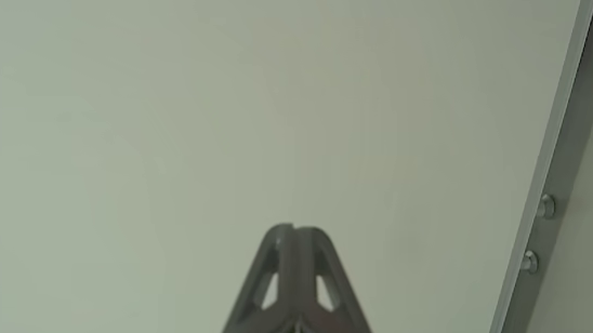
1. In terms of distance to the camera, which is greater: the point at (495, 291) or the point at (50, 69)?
The point at (495, 291)
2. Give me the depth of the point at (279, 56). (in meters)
About 0.639 m
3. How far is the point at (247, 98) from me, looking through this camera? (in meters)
About 0.656 m
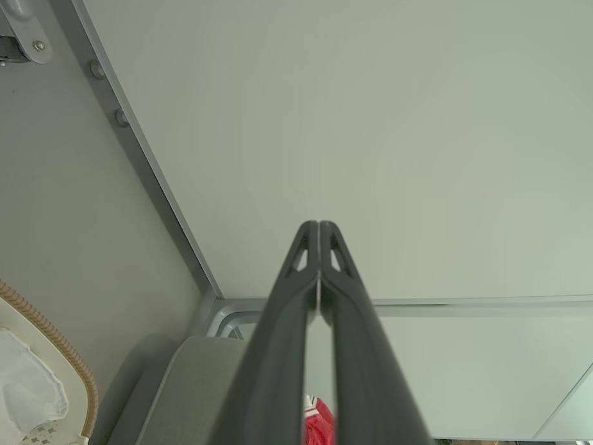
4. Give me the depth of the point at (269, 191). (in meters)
About 0.678 m
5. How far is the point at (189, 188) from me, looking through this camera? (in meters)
About 0.703 m
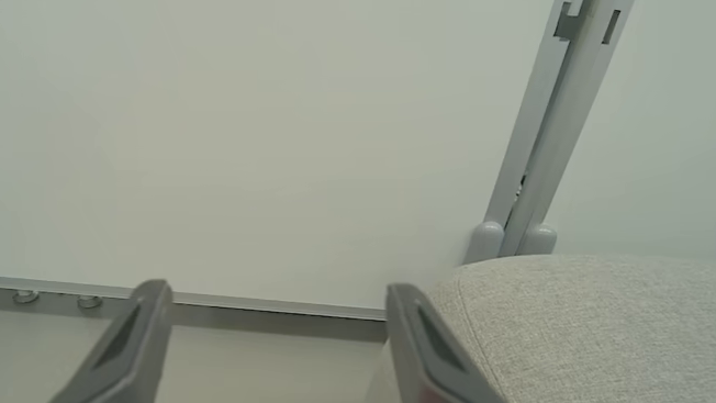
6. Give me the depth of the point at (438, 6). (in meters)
About 0.621 m
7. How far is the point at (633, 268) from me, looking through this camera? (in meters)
About 0.444 m
